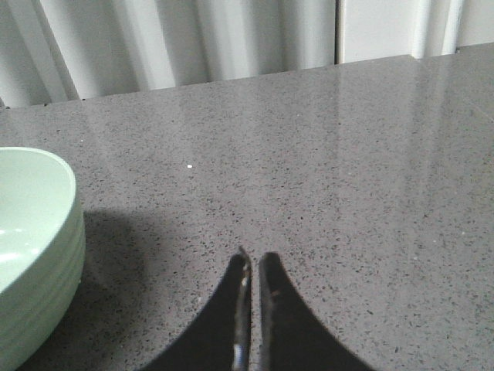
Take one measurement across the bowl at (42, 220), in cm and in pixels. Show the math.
Physical span ~ 13.4 cm
Opposite edges: (42, 150), (42, 343)
Span in the image = 343 - 150 = 193 px
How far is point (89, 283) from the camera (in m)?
0.301
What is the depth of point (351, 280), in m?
0.273
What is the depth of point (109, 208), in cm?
37.8
